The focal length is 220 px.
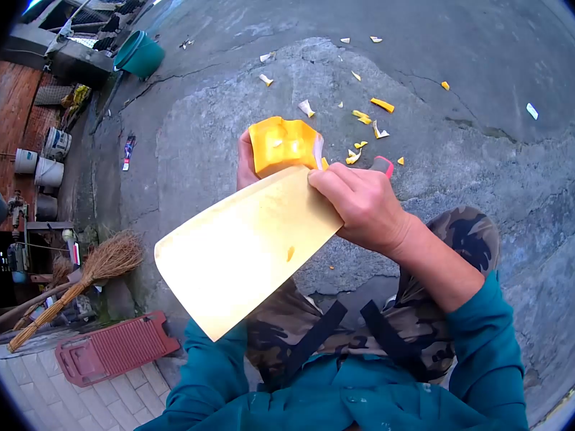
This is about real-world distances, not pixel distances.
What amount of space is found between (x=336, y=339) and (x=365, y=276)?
0.905 ft

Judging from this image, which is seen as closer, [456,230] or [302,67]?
[456,230]

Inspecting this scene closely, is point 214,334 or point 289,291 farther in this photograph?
point 289,291

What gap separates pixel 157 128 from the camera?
83.8 cm

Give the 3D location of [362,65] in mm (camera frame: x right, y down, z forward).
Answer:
(240, -491, 572)

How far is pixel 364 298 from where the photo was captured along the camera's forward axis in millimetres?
555

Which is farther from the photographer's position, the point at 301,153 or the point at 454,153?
the point at 454,153

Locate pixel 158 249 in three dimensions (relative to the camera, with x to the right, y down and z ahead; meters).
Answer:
(-0.094, 0.025, 0.140)

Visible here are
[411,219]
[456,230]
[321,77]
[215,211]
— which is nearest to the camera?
[215,211]

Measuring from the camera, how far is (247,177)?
264 mm

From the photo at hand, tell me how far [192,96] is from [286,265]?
92.7 centimetres

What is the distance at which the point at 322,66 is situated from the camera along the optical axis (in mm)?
606

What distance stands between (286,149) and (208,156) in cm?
58.6

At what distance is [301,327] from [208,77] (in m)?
0.973

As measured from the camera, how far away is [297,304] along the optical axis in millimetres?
356

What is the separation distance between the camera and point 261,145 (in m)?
0.238

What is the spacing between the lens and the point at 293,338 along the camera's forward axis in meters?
0.332

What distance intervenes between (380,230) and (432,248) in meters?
0.071

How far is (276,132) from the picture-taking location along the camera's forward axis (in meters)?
0.239

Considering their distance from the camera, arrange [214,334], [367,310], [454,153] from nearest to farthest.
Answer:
[214,334] < [367,310] < [454,153]

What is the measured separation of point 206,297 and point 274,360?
28.2cm

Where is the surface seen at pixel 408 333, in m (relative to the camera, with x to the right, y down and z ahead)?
(0.178, 0.178, 0.261)

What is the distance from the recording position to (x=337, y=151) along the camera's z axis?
0.591 meters
